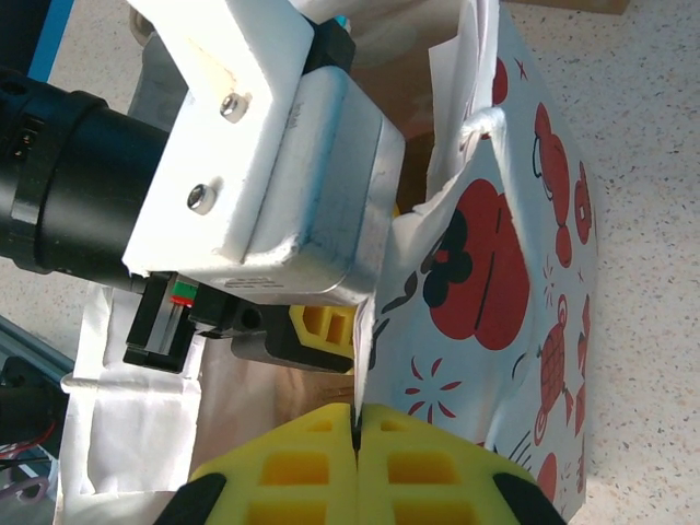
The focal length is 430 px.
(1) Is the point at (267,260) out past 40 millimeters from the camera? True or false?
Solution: true
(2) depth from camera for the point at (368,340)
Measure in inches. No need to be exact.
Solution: 3 inches
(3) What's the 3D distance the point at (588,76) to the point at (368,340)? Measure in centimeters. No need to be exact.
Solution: 34 centimeters
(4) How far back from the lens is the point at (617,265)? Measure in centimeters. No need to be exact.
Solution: 30 centimeters
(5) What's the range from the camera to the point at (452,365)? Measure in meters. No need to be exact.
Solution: 0.12 meters
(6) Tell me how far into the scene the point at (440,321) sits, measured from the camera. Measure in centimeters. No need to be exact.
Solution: 11 centimeters
